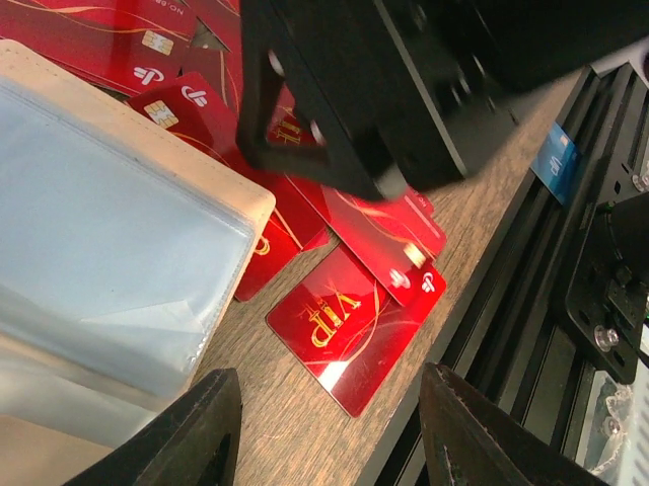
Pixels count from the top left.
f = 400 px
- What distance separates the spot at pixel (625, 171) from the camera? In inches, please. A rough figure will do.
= 13
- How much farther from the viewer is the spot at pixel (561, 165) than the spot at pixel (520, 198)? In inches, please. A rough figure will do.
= 2
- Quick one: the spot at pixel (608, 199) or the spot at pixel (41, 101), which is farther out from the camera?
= spot at pixel (608, 199)
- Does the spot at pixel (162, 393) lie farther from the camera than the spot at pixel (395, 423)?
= No
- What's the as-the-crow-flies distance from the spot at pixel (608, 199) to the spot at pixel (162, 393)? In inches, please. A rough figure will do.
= 13
